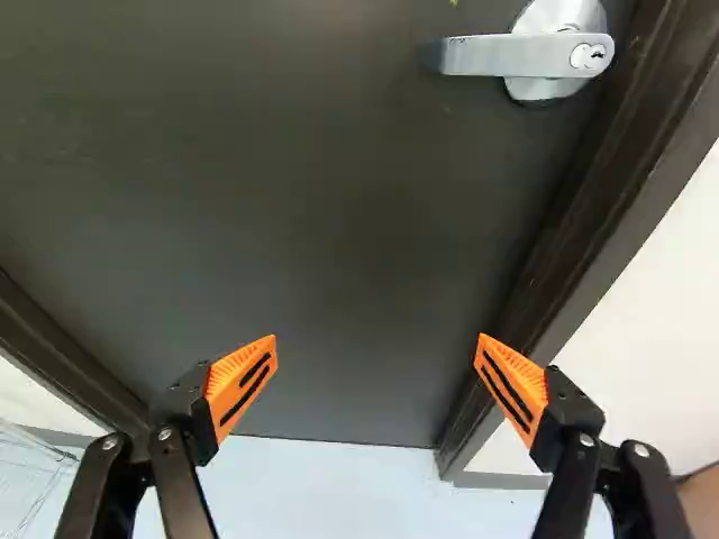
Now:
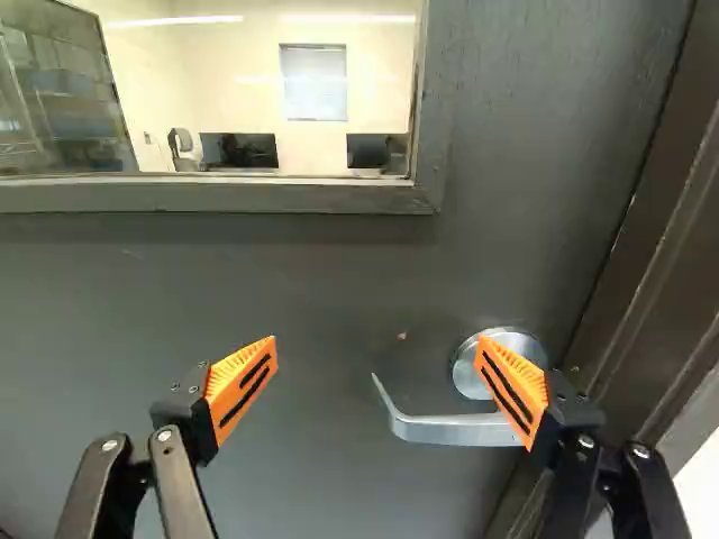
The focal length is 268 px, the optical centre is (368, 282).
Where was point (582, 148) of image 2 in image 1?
out of view
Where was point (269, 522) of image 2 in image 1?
[303, 285]
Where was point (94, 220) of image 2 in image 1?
out of view
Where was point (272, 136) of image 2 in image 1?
out of view
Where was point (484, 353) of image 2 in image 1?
on the gripper
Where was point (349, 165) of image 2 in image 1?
out of view
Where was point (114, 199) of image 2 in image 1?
out of view
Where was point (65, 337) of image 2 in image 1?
[103, 18]
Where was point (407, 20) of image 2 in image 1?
out of view
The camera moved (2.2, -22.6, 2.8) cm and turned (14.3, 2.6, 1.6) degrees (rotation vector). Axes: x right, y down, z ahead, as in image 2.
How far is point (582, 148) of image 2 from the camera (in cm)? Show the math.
Match in image 1: out of view, so can't triangulate
Depth ≈ 18.0 cm
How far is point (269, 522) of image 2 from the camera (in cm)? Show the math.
Match in image 1: (303, 285)
Lens distortion: small
Corrected for the turn = (303, 285) rotated by (-14.3, -2.6, -1.6) degrees = (288, 356)
Disparity in y = 356 - 522 = -166 px
Pixels from centre = 356 - 282 = 74 px
Depth = (focal length × move down - pixels from centre × move ahead) / disparity = (268 × (-22.6) - 74 × 2.8) / (-166) = (-6056.8 - 207.2) / (-166) = -6264 / (-166) = 37.7 cm
